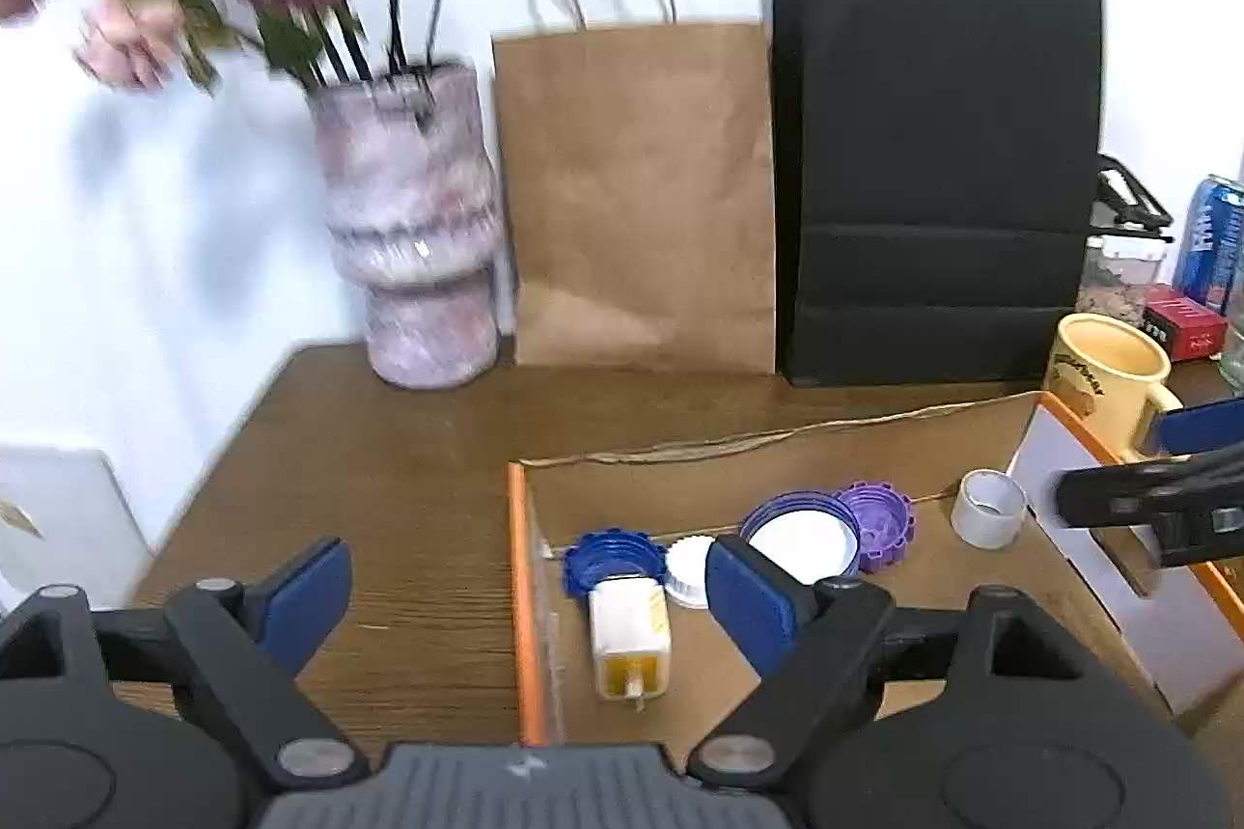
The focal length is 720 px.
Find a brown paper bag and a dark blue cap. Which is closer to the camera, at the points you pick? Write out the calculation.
Brown paper bag: at (641, 190), depth ≈ 51.3 cm
Dark blue cap: at (612, 554), depth ≈ 36.2 cm
Comparison: 36.2 < 51.3
Answer: dark blue cap
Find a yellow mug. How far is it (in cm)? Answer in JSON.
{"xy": [1109, 378], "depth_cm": 36.4}
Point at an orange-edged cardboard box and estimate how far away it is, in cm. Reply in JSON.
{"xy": [530, 595], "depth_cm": 28.1}
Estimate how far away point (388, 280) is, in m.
0.506
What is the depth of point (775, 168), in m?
0.504
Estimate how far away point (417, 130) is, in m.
0.456
